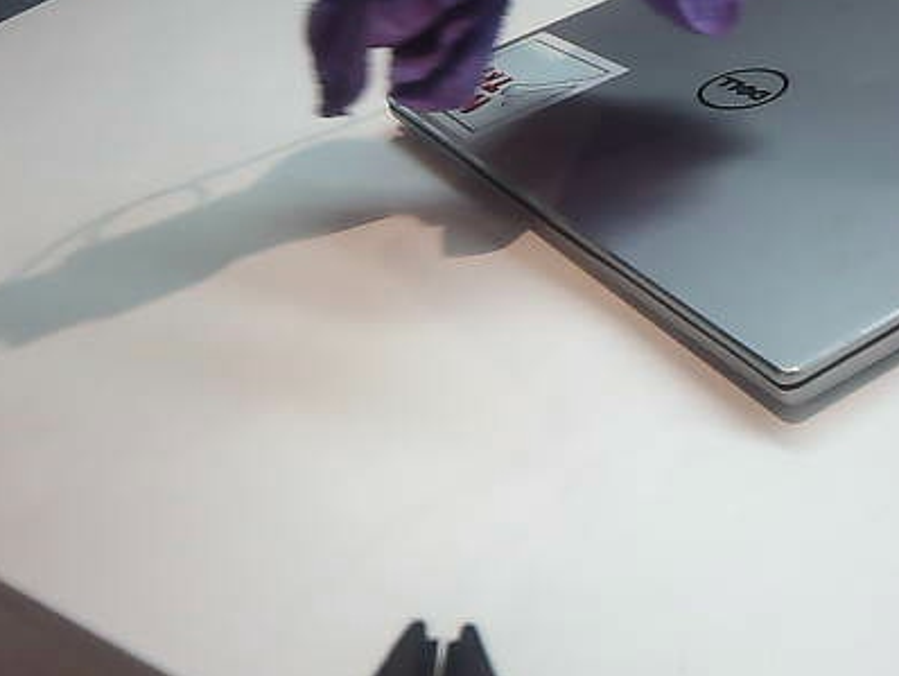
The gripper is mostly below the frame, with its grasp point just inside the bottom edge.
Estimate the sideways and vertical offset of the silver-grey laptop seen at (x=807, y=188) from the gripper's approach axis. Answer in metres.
0.100 metres to the right; 0.090 metres down

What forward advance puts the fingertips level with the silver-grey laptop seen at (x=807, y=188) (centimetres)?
27.3 centimetres

